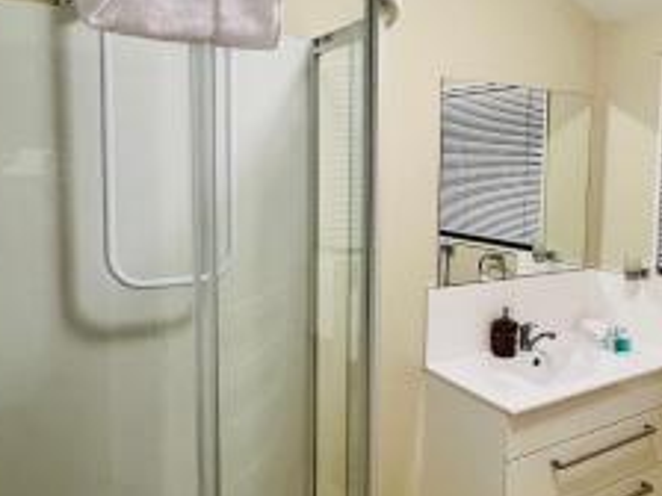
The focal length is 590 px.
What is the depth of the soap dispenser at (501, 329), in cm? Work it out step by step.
Opposite edges: (504, 307), (503, 358)
Actual span ≈ 18.4 cm
Apparent span = √((504 − 503)² + (358 − 307)²) = 51 px
Depth = focal length × actual span / apparent span = 590 × 18.4 / 51 = 212.9 cm
